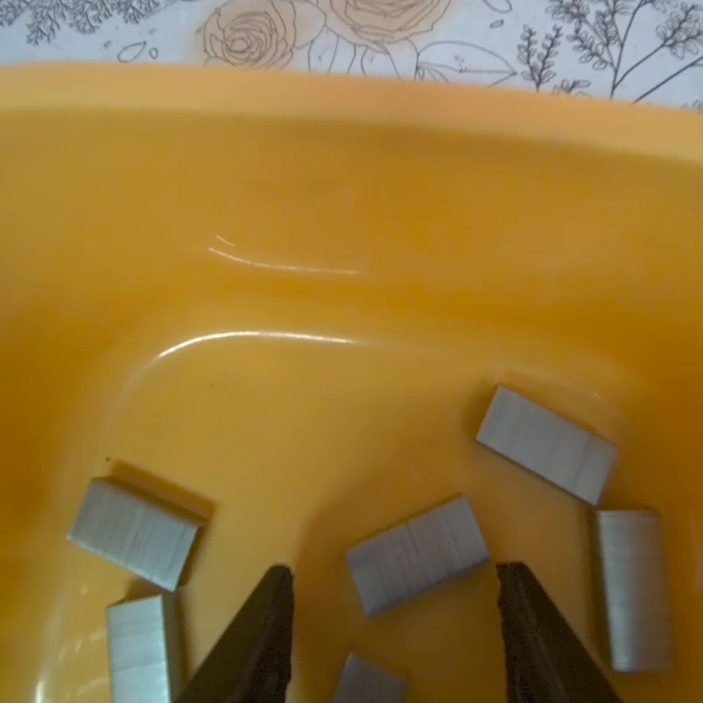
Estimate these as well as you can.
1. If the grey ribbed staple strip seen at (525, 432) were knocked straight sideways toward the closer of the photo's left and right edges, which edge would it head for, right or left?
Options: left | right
right
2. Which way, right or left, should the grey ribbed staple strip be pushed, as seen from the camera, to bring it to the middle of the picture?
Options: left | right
left
